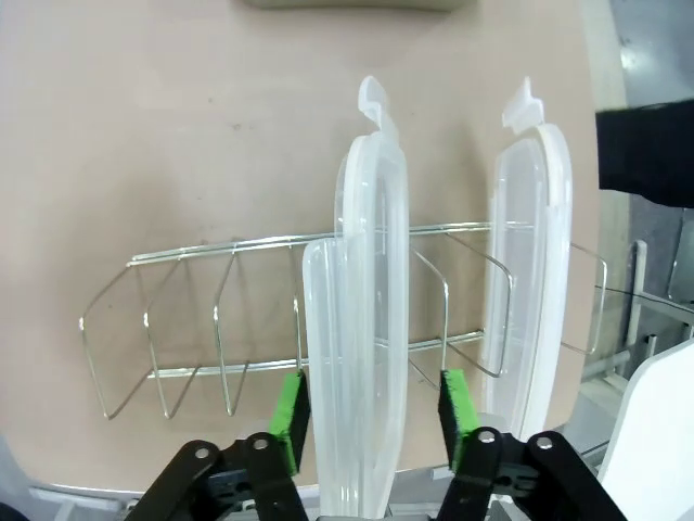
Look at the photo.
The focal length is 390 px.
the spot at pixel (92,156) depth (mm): 231
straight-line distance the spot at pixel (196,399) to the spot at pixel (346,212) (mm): 232
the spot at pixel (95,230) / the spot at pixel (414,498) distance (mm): 1541
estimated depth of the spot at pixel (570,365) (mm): 336
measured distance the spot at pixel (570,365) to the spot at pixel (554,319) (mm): 262
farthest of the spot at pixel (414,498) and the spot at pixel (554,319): spot at pixel (414,498)
